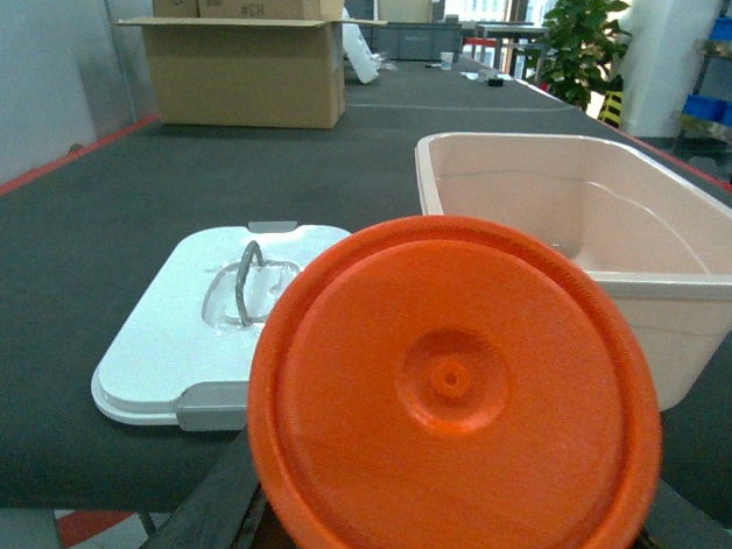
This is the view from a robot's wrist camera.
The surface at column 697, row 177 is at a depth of 0.910 m.
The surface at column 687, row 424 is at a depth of 0.361 m.
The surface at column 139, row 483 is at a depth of 0.345 m.
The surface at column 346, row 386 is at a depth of 0.062 m.
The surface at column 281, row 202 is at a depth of 0.778 m.
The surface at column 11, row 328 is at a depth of 0.468 m.
